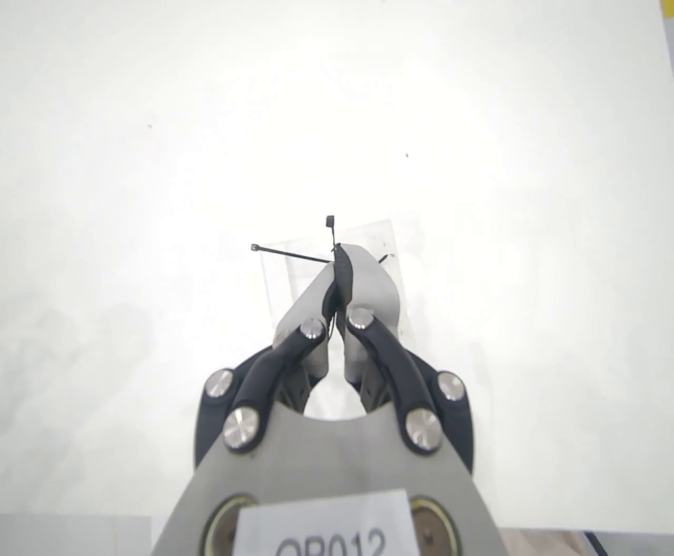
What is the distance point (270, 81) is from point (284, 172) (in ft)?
0.28

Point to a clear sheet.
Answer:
[377, 240]

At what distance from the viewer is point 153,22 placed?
0.23m

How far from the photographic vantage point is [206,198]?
21.5cm

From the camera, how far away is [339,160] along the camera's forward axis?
200mm

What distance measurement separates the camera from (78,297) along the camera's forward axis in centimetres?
23.0

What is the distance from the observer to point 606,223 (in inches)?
6.73

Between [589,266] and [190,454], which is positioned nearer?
[589,266]

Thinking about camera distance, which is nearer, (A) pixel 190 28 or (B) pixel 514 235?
(B) pixel 514 235

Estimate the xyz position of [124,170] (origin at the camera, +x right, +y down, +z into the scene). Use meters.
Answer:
(-0.212, -0.094, 0.228)

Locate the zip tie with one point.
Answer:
[331,225]

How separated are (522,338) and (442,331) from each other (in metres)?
0.06

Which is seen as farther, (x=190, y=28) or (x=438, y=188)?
(x=190, y=28)

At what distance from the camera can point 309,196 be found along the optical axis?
0.20 m

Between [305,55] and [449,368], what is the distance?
11.33 inches

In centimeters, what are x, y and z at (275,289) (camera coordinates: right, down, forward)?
(-5.5, 2.0, 20.1)

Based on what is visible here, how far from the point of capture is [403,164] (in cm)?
19.2

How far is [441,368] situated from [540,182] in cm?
15.8

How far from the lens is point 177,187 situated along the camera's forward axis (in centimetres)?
22.0
